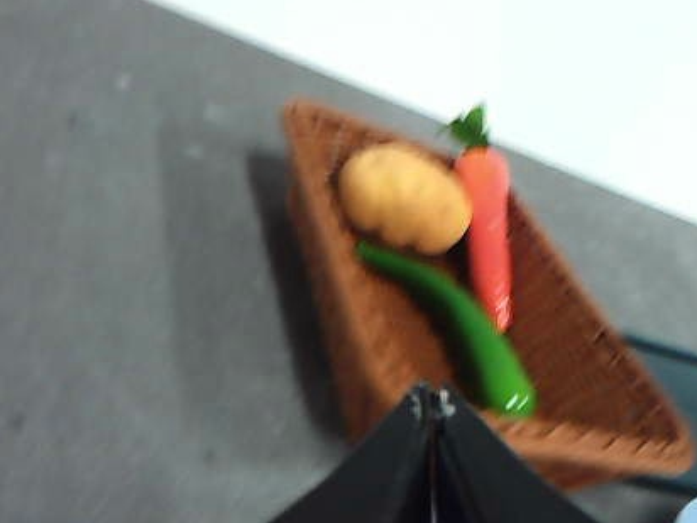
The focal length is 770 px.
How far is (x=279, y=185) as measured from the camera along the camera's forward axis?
54.4 centimetres

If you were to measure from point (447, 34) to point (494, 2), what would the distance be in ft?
0.19

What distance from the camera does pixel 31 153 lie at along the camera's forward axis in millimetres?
438

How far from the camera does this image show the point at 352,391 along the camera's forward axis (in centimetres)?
35.5

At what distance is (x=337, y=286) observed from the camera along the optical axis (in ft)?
1.18

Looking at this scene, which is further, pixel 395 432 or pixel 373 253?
pixel 373 253

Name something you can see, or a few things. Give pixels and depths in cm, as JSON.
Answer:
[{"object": "yellow-orange oval fruit", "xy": [405, 198], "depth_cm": 49.0}, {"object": "pepper", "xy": [454, 324], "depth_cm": 43.7}, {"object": "wicker basket", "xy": [371, 339], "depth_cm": 32.4}]

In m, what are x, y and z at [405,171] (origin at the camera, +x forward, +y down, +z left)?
(0.496, -0.058, -0.037)

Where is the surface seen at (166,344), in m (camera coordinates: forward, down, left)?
(0.363, 0.038, 0.082)

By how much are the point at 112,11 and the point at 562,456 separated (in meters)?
0.53

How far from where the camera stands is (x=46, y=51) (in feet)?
1.79

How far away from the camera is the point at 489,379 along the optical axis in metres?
0.40

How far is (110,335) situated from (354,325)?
10.8cm

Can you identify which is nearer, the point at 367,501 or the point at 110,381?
the point at 367,501

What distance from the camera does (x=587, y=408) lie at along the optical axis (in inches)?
16.96

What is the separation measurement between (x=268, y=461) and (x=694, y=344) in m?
0.48

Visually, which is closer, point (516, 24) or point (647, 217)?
point (516, 24)

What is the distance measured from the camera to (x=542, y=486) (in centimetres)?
9.2
